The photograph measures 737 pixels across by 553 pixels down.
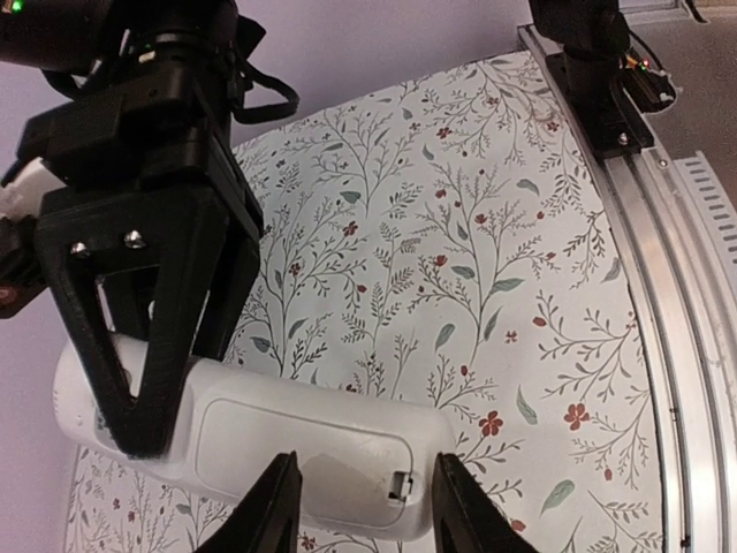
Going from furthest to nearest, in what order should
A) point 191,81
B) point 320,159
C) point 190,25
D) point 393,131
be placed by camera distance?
point 320,159, point 393,131, point 190,25, point 191,81

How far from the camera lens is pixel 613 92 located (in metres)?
0.323

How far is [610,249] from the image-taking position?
284 millimetres

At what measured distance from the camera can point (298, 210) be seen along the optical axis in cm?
48.3

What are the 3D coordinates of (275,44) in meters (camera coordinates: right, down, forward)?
(-0.145, -0.367, 0.554)

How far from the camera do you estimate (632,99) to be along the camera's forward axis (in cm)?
33.4

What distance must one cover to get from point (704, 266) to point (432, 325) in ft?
0.785

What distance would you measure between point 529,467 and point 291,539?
0.214m

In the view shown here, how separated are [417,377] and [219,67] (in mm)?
259

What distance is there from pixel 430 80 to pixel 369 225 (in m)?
0.263

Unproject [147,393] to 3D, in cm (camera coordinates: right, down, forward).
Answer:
(-6.2, 3.5, 9.7)

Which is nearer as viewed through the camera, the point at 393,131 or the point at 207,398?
the point at 207,398

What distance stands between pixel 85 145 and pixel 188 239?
0.131 ft

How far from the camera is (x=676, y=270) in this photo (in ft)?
0.809

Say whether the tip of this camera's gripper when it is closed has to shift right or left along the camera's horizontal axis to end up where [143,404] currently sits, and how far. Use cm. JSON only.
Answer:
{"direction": "left", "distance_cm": 6.4}

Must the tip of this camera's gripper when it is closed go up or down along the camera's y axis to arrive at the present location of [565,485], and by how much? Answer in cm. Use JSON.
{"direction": "down", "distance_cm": 9.3}

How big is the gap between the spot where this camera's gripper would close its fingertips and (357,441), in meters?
0.009

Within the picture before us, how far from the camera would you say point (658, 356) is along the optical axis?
0.743 feet

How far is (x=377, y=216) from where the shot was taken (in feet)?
1.375

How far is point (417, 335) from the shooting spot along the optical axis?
0.326 meters

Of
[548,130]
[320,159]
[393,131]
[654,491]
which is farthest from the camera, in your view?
[320,159]

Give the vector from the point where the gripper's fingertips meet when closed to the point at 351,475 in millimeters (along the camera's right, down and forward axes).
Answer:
(-4, 1, 2)

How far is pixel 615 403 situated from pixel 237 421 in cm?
25.2

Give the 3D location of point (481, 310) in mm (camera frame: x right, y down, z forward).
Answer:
(96, 32, 312)

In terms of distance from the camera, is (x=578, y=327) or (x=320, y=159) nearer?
(x=578, y=327)

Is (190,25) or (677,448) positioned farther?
(677,448)

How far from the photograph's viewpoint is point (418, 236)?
14.94 inches
